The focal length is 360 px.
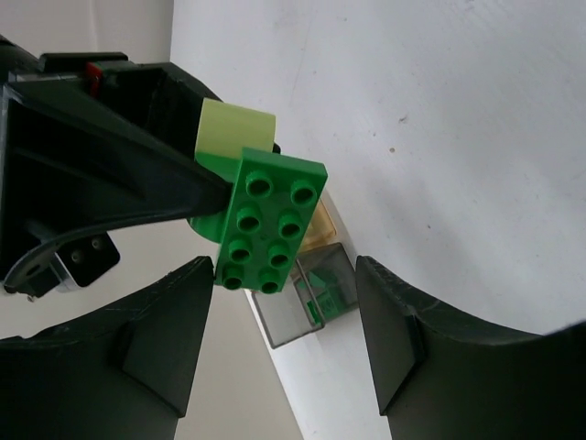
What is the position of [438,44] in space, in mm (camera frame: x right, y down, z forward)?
(98, -125, 245)

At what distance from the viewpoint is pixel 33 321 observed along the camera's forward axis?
0.56 metres

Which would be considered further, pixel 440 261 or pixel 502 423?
pixel 440 261

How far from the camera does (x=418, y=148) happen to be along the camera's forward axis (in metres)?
0.28

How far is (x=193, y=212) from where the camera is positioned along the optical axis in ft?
0.46

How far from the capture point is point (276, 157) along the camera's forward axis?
127 mm

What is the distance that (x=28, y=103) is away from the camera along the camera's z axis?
0.393 feet

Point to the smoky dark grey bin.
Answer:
(307, 307)

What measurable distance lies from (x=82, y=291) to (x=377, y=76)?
0.58 meters

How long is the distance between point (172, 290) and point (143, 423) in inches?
1.37

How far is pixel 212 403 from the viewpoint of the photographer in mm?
601

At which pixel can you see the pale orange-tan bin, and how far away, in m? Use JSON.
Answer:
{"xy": [320, 234], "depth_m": 0.398}

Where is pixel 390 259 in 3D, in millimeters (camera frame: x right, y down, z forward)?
(89, 32, 335)

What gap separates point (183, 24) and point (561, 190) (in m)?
0.70

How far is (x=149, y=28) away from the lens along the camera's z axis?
76.6 cm

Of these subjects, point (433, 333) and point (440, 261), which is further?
point (440, 261)

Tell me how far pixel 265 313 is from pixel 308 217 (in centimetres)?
37.1

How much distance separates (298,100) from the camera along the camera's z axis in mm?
404
